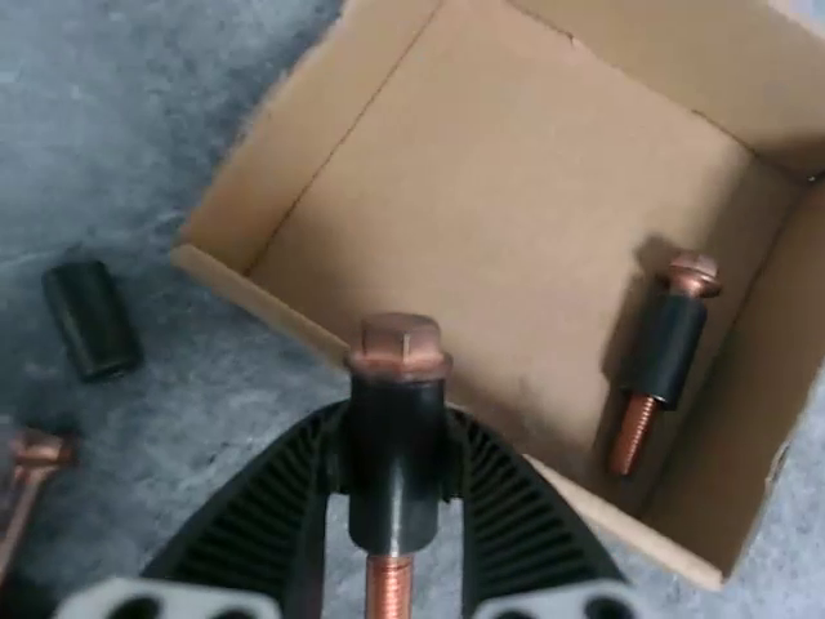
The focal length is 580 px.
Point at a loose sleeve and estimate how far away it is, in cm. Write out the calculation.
Pixel: (90, 320)
Opposite edges: (68, 262), (115, 374)
Size in pixels = sqrt((115 - 68)^2 + (374 - 262)^2) = 121 px
Real size ≈ 4.0 cm
Distance from the camera = focal length * real size / size in pixels = 580 * 4.0 / 121 = 19.2 cm
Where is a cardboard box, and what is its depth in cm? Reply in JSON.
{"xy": [490, 221], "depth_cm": 21.5}
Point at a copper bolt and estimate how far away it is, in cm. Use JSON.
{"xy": [26, 477], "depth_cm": 17.1}
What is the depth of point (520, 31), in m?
0.234
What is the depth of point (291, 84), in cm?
16.6
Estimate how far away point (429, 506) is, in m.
0.115
